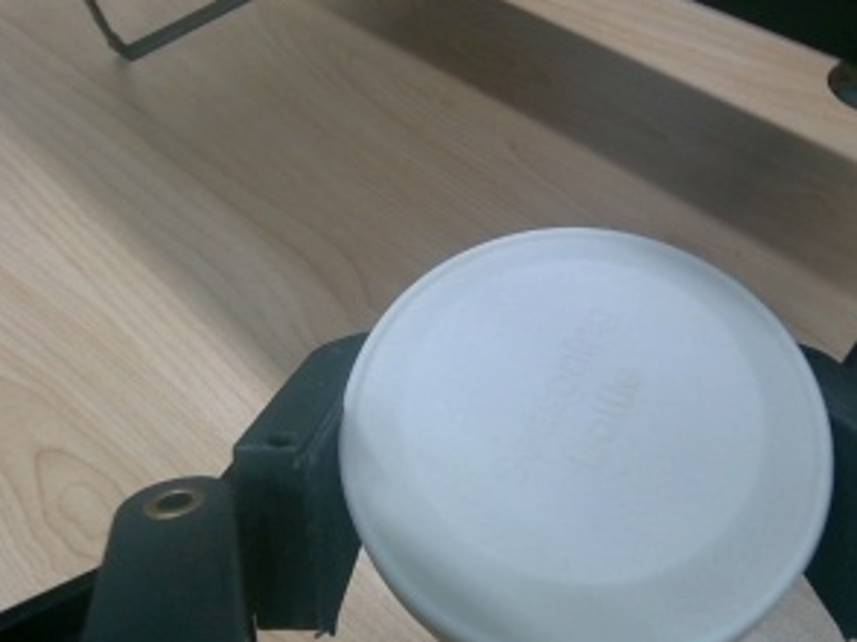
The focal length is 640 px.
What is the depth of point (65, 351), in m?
0.306
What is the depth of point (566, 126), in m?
0.389
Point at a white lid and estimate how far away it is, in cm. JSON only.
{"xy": [587, 468], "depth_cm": 8.4}
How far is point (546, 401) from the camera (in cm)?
9.0
